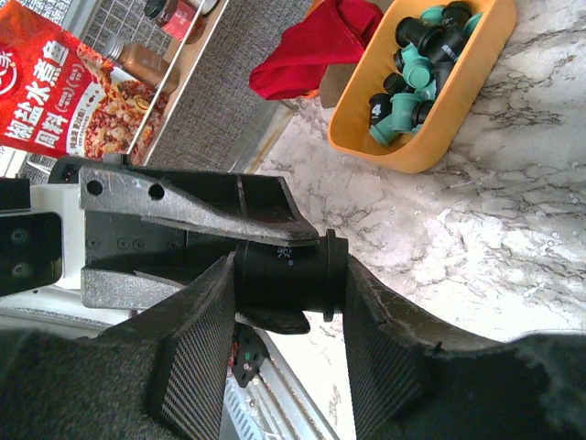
Looking at the spot at (442, 269) and the coffee capsules at pixel (417, 69), what sits nearer the lens is the spot at (442, 269).
Between the spot at (271, 344) and the spot at (293, 46), the one that comes first in depth is the spot at (271, 344).
In camera coordinates, the spot at (325, 99) has a depth of 0.589 m.
